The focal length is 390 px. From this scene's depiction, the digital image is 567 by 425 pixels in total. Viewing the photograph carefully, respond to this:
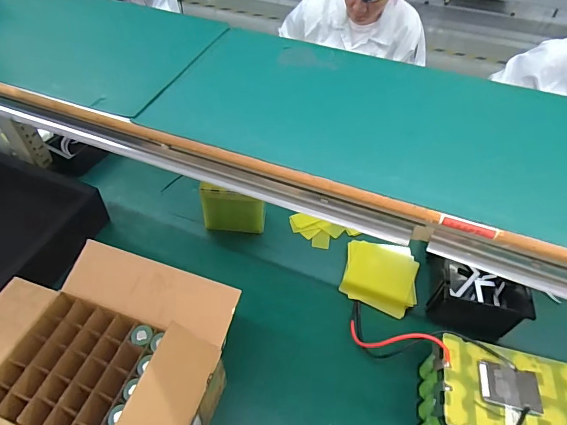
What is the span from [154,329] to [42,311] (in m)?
0.188

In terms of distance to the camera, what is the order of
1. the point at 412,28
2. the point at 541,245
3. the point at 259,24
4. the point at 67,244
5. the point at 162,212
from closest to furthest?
1. the point at 541,245
2. the point at 67,244
3. the point at 162,212
4. the point at 412,28
5. the point at 259,24

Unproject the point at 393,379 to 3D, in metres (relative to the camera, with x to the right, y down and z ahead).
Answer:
(0.196, 0.297, 0.728)

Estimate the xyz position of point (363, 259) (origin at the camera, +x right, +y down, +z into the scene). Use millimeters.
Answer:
(171, 101, 864)

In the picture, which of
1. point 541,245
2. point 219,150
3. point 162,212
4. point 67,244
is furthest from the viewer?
point 162,212

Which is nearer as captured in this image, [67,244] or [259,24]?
[67,244]

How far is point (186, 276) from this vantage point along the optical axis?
64.7 centimetres

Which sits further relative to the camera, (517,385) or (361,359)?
(361,359)

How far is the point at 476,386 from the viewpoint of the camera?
60.4cm

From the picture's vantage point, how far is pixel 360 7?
1.040 metres

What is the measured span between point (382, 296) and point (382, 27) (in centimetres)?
79.1

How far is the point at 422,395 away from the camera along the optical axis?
712 mm

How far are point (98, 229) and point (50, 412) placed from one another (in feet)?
1.333

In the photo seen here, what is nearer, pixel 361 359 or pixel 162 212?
pixel 361 359

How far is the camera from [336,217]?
0.528 metres

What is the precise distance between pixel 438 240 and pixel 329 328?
0.352m

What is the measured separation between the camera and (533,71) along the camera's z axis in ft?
3.552

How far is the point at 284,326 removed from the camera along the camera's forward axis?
77.1 cm

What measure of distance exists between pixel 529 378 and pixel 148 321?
22.73 inches

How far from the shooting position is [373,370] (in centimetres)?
73.4

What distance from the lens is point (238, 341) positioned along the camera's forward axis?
29.33 inches

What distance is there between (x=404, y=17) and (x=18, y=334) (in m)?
1.198

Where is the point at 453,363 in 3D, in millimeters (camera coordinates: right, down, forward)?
(259, 229, 624)
